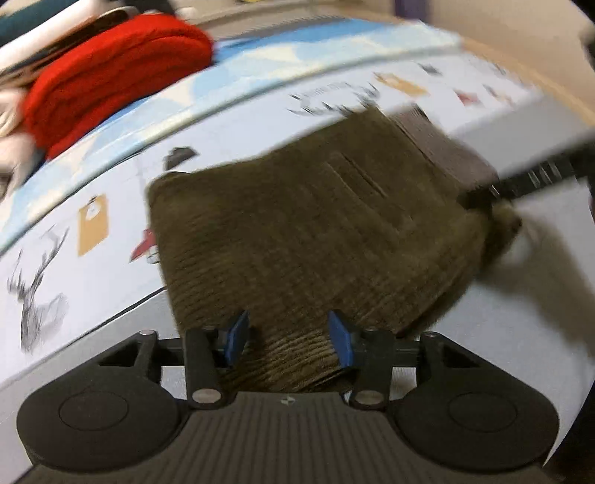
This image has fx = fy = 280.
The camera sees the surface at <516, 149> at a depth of 32.0 centimeters.
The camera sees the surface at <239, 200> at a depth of 24.2 centimeters.
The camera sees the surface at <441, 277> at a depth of 17.2 centimeters.
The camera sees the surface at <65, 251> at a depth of 32.3 centimeters.
